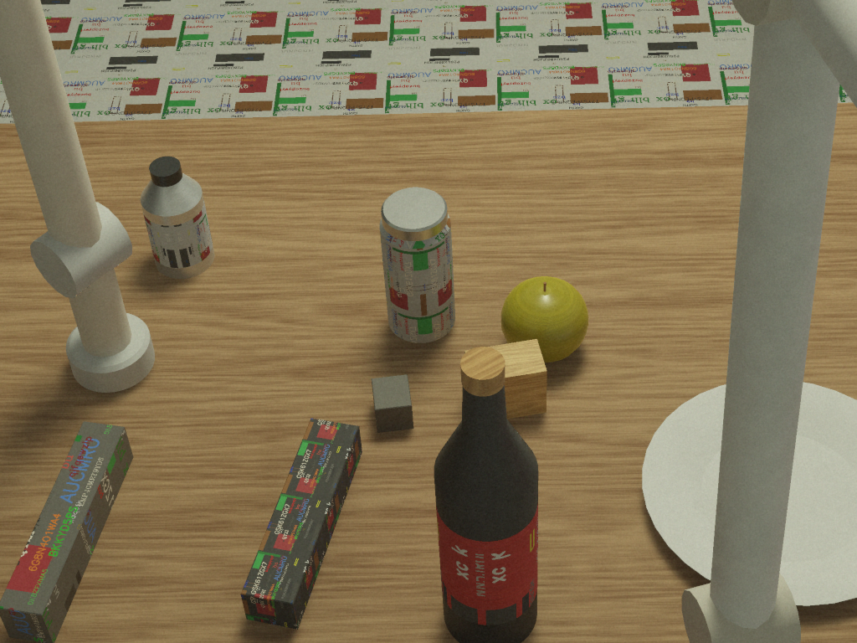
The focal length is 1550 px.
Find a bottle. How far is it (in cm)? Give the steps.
Position in the image: (177, 221)
Opposite edges: (162, 156), (188, 277)
Span in pixels = √((188 − 162)² + (277 − 156)²) = 124 px
Physical span ≈ 12.7 cm
Distance from the camera = focal length × physical span / span in pixels = 1550 × 12.7 / 124 = 158.8 cm
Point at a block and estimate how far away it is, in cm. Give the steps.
Position in the image: (392, 403)
Opposite edges: (389, 377), (395, 429)
Span in pixels = √((395 − 389)² + (429 − 377)²) = 52 px
Physical span ≈ 4.7 cm
Distance from the camera = focal length × physical span / span in pixels = 1550 × 4.7 / 52 = 140.1 cm
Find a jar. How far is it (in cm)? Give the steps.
Position in the image: (418, 264)
Opposite edges: (383, 267), (452, 263)
Span in pixels = √((452 − 383)² + (267 − 263)²) = 69 px
Physical span ≈ 6.2 cm
Distance from the camera = focal length × physical span / span in pixels = 1550 × 6.2 / 69 = 139.3 cm
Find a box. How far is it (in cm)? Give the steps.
Position in the image: (66, 533)
Opposite edges: (38, 520), (96, 544)
Span in pixels = √((96 − 38)² + (544 − 520)²) = 63 px
Physical span ≈ 5.4 cm
Distance from the camera = focal length × physical span / span in pixels = 1550 × 5.4 / 63 = 132.9 cm
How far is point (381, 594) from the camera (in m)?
1.279
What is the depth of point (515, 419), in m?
1.401
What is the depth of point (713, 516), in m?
1.313
